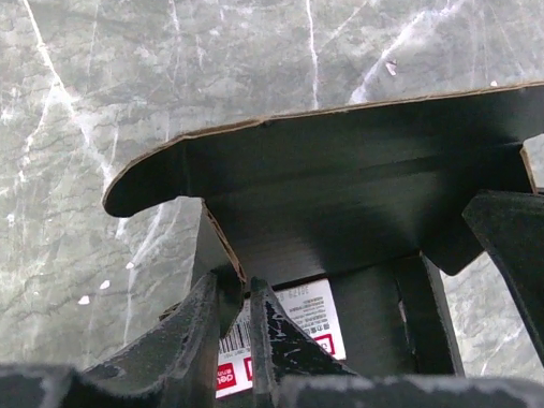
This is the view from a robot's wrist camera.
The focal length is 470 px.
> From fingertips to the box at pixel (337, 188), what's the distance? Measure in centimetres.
About 4.4 cm.
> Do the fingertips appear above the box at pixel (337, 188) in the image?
No.
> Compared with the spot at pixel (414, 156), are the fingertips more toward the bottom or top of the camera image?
Bottom.
